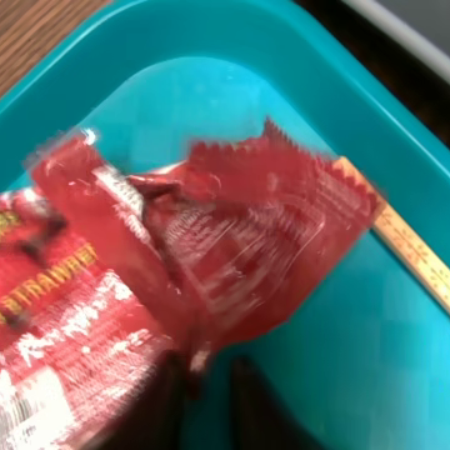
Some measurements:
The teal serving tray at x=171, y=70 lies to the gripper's left.
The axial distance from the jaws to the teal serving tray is 6.3 cm.
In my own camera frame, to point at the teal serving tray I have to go up.
